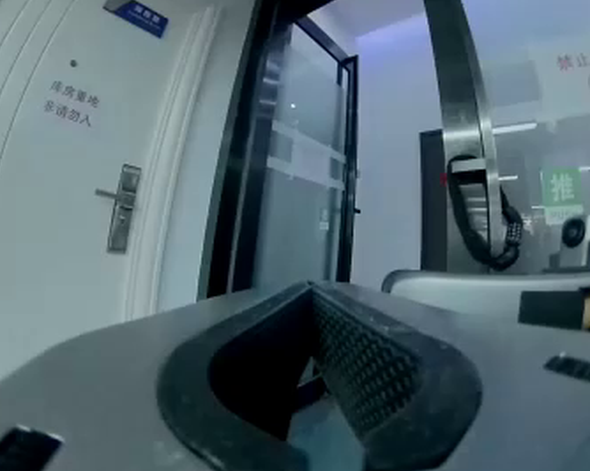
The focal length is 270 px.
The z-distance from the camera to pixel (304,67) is 1424 millimetres.
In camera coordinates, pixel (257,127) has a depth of 1131 millimetres.
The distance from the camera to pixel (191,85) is 1024 millimetres.
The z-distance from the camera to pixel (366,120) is 2862 millimetres.
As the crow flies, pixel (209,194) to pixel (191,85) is 512 millimetres.
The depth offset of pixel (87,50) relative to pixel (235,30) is -507 millimetres.
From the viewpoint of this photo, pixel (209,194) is 1171 millimetres away.
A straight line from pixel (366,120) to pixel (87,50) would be 2823 millimetres long.
